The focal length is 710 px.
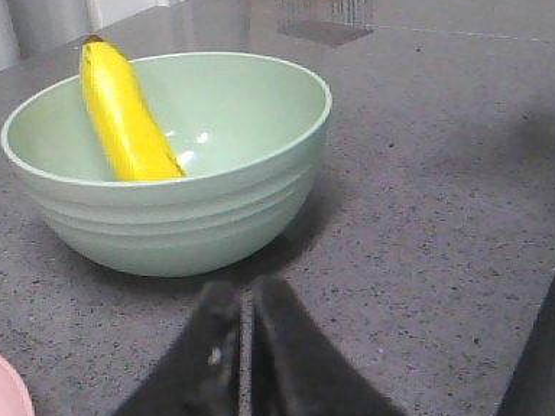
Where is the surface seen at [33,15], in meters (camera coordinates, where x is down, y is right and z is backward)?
(-0.232, -0.292, -0.833)

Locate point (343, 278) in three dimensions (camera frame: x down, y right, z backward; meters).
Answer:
(0.042, 0.039, -0.434)

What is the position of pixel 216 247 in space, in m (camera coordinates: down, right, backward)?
(0.022, -0.033, -0.387)

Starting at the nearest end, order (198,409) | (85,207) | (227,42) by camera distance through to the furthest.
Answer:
(198,409) → (85,207) → (227,42)

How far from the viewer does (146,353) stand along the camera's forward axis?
379 mm

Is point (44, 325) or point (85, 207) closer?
point (85, 207)

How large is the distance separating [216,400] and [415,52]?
748 mm

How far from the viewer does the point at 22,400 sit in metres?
0.324

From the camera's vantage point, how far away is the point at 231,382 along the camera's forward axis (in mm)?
85

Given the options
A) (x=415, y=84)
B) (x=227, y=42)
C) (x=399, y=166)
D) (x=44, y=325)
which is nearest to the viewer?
(x=44, y=325)

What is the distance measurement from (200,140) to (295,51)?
1.040ft

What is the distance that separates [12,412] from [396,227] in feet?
0.870

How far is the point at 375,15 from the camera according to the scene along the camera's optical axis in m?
0.917

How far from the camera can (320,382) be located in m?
0.082

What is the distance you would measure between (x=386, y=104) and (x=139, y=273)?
0.341 meters

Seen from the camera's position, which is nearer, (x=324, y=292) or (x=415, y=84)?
(x=324, y=292)

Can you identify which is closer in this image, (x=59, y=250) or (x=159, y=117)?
(x=59, y=250)

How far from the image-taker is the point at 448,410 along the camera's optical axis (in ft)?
1.133

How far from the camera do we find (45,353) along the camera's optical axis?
1.249 feet

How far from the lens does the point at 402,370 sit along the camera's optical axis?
1.206 feet

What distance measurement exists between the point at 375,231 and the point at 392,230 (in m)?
0.012

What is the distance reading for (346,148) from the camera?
588 mm

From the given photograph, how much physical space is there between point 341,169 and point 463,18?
0.435 meters
